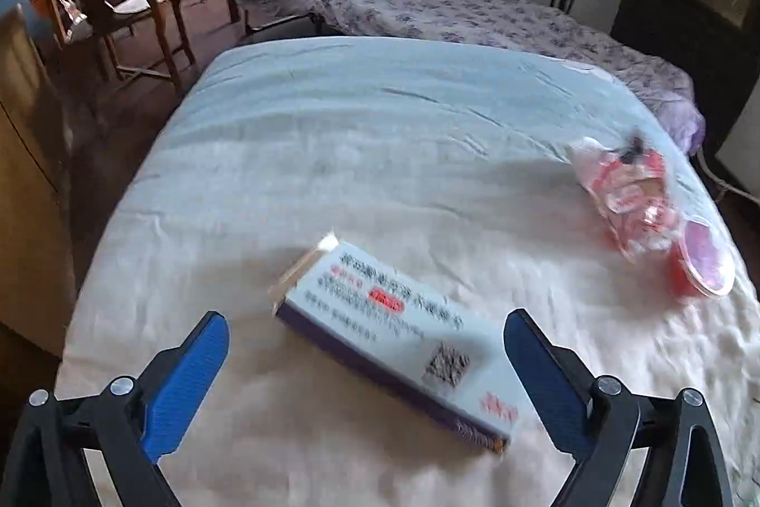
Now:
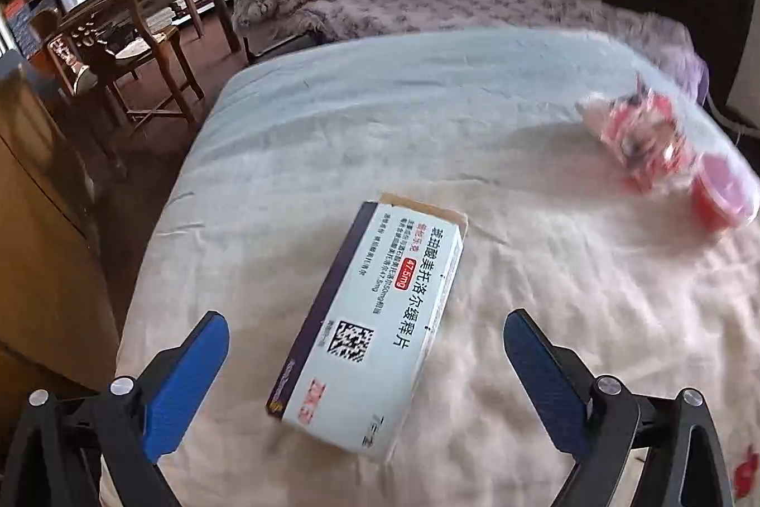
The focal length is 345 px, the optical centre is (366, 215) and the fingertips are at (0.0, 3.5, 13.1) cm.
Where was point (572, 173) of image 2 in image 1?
[550, 219]
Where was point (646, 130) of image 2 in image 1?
[633, 188]
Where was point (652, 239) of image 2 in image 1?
[619, 300]
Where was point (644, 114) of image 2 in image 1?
[633, 171]
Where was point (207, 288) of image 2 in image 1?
[159, 285]
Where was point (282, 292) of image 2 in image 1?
[233, 301]
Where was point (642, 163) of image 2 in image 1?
[623, 219]
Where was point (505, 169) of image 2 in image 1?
[481, 204]
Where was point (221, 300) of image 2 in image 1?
[172, 300]
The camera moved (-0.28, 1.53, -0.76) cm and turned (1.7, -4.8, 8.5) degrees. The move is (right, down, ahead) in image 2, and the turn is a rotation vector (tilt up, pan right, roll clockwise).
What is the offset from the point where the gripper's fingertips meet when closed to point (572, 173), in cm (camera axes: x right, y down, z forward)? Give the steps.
Match in image 1: (550, 219)
Lens distortion: too large to triangulate
Depth by eye ~ 17.7 cm
Right of the camera ~ 12.2 cm
Down from the camera ~ -2.5 cm
From the fingertips = (right, down, depth) - fingertips = (12.2, -2.5, 17.7) - (0.0, 3.5, 13.1) = (12.2, -6.0, 4.6) cm
Between the fingers? no
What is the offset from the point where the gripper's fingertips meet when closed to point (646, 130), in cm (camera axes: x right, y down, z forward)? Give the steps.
Match in image 1: (633, 188)
Lens distortion: too large to triangulate
Depth by eye ~ 14.7 cm
Right of the camera ~ 16.4 cm
Down from the camera ~ -5.0 cm
From the fingertips = (right, down, depth) - fingertips = (16.4, -5.0, 14.7) - (0.0, 3.5, 13.1) = (16.4, -8.5, 1.6) cm
Between the fingers? no
